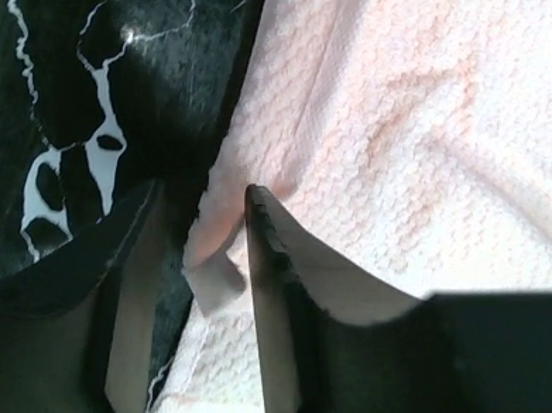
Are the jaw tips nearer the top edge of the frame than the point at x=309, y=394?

yes

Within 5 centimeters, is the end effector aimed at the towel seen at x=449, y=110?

no

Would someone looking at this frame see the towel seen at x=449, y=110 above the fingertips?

yes

